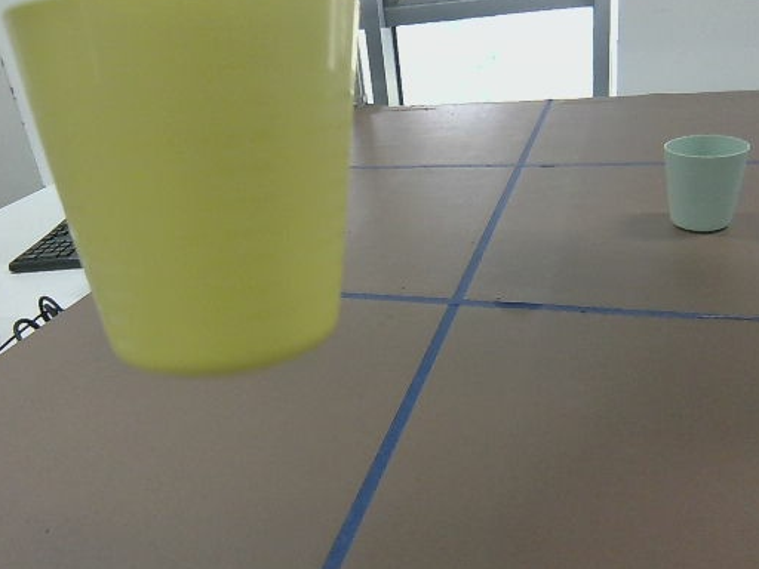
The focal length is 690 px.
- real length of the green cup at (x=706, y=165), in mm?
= 102
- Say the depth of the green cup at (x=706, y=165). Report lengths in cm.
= 66.9
